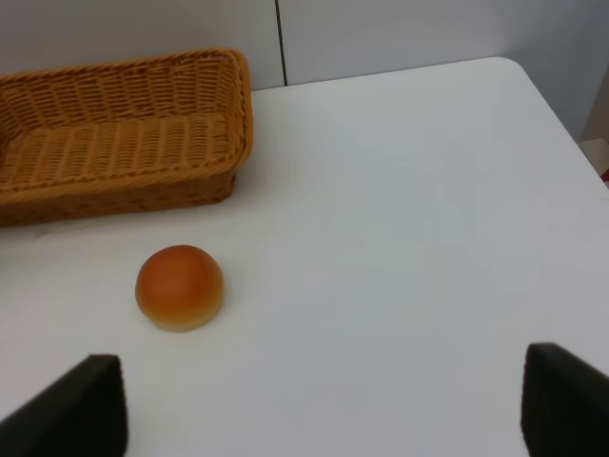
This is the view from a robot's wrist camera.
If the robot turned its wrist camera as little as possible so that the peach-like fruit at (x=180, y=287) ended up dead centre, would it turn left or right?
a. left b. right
a. left
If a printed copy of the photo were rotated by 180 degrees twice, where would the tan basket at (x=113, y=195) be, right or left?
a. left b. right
a. left
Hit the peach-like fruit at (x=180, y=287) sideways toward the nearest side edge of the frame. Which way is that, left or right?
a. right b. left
b. left
